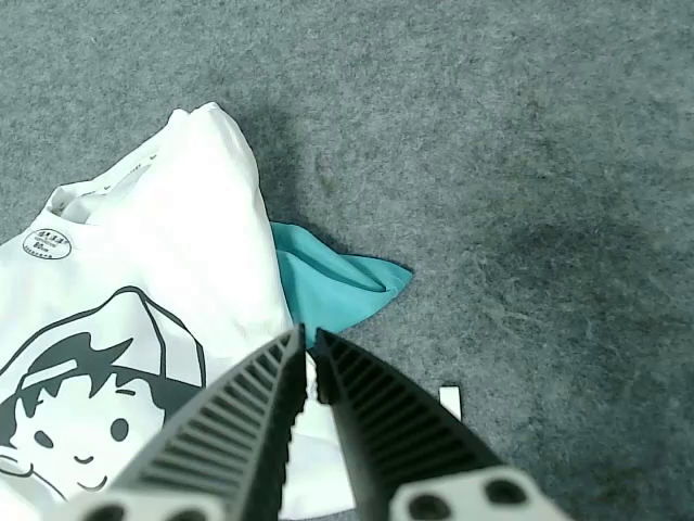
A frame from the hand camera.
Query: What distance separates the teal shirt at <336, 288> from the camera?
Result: 11.3 inches
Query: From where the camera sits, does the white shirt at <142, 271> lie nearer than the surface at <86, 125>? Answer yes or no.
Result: yes
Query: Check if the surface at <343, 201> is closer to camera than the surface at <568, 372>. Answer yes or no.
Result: no
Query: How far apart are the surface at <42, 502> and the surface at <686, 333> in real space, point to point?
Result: 13.2 inches
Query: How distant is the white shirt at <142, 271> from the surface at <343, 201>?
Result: 5.0 inches
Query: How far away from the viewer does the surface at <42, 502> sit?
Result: 9.5 inches
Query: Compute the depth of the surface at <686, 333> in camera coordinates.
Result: 9.9 inches
